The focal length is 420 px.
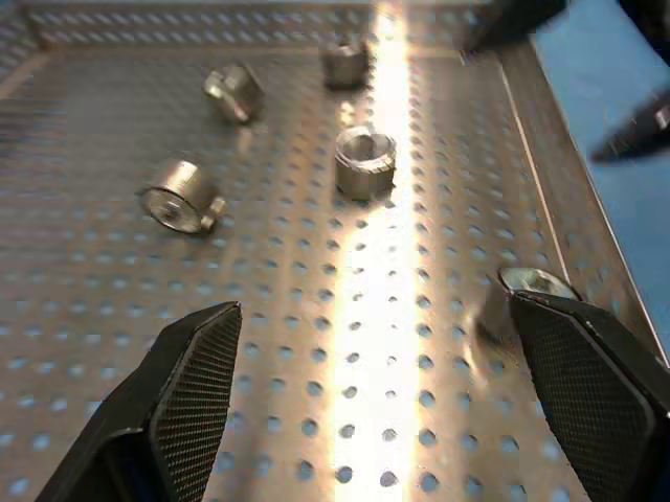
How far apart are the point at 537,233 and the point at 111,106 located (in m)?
0.28

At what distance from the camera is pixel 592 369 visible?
72mm

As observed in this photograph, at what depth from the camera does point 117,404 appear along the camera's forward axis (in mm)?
63

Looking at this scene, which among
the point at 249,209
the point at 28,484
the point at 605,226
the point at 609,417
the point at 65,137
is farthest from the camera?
the point at 65,137

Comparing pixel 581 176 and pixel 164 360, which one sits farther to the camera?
pixel 581 176

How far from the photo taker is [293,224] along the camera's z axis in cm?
20.7

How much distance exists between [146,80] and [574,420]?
324 mm

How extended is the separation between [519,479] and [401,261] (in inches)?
3.78

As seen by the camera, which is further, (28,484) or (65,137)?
(65,137)

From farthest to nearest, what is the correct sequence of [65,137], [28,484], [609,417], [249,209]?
[65,137] > [249,209] > [28,484] > [609,417]

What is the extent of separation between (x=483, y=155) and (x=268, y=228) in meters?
0.13

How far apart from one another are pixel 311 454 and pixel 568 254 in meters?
0.14

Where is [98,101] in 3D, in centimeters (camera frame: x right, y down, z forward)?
(-16.4, -10.6, 28.2)

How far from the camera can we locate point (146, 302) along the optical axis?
18.6 centimetres

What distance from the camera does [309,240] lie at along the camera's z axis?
0.20m

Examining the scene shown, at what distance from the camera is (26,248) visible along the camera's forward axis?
0.21 meters

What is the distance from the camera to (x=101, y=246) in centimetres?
20.6

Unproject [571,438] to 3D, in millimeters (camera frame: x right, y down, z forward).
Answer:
(45, 36, 79)

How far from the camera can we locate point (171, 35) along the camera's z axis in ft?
1.07

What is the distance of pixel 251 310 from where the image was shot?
18.0 centimetres

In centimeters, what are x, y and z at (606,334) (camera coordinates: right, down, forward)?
(4.9, 1.4, 7.3)

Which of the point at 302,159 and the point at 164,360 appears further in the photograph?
the point at 302,159

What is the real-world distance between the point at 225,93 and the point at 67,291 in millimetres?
145
